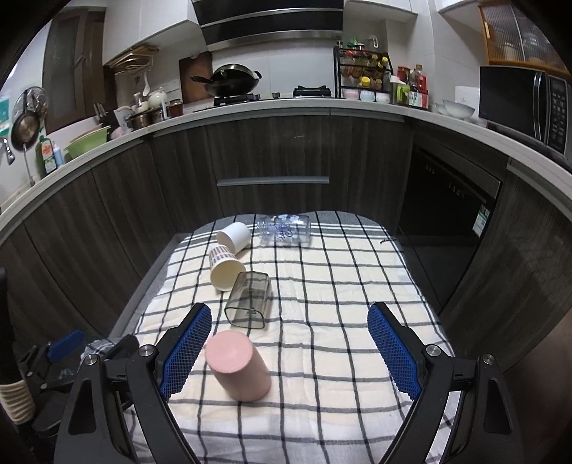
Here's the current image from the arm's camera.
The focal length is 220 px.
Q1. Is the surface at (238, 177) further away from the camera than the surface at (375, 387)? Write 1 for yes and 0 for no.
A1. 1

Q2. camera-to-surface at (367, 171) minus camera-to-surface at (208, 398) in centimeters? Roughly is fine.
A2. 76 cm.

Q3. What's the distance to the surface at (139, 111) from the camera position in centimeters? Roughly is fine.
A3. 117 cm.

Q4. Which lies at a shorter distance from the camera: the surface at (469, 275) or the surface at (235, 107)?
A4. The surface at (469, 275).

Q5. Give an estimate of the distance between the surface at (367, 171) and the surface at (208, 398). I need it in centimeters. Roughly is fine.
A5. 110 cm.

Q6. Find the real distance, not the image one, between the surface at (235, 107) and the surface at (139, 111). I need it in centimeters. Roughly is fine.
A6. 103 cm.

